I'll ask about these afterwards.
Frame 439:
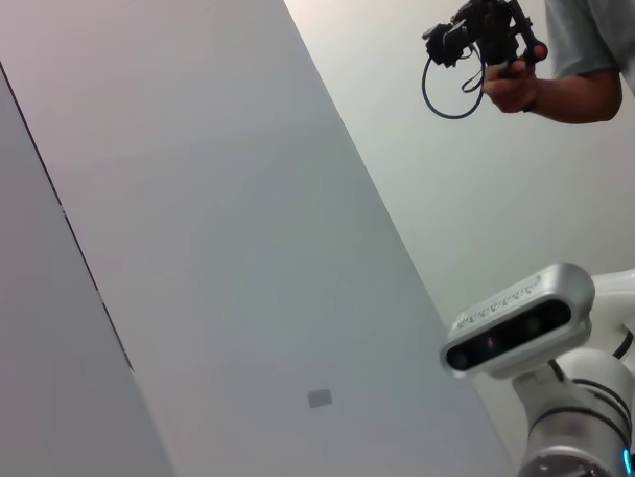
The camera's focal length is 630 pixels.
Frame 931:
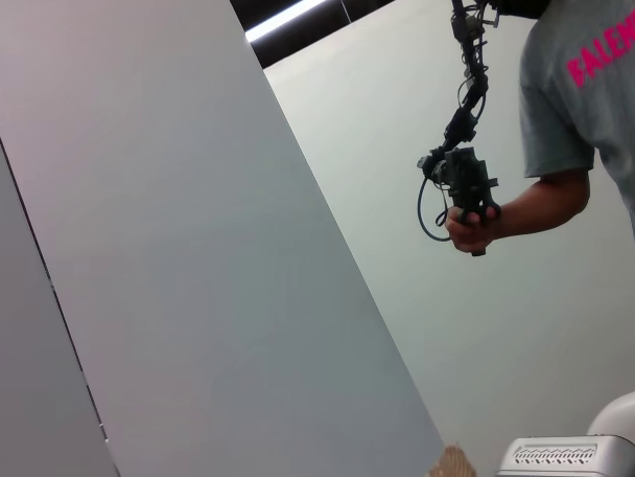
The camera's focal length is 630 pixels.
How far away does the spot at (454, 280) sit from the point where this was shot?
2.40 m.
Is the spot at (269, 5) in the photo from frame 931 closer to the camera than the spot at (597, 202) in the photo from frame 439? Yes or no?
No.
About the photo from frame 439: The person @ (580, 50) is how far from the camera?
1.01 m.
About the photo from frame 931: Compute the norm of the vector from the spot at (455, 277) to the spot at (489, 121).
0.63 m.
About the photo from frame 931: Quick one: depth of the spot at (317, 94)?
2.72 m.
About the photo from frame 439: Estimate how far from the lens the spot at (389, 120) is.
2.48 m.
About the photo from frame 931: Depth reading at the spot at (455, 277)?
2.40 m.
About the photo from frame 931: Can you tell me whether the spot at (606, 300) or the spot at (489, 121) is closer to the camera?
The spot at (606, 300).
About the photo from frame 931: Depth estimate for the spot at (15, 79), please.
0.94 m.
